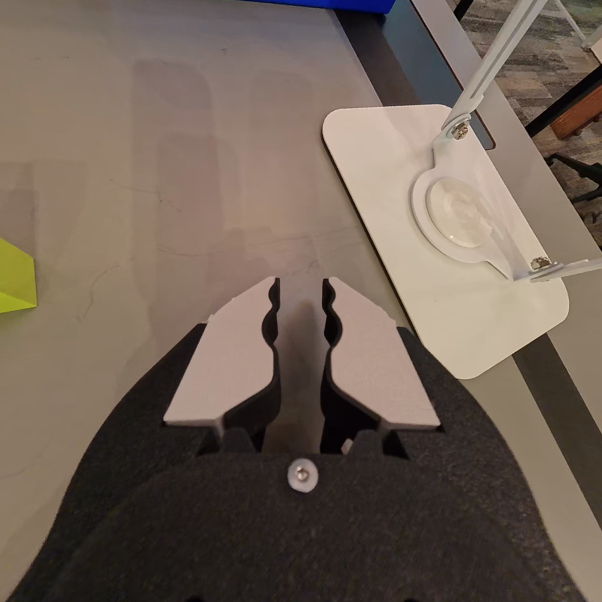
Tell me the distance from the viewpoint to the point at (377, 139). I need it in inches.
8 inches.
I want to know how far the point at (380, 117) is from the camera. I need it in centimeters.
22 centimeters.
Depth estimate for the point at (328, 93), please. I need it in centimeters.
21 centimeters.
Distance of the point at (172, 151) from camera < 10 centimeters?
No.
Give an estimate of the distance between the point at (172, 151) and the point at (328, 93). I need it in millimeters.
143 millimeters.
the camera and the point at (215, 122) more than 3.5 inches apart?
Yes.
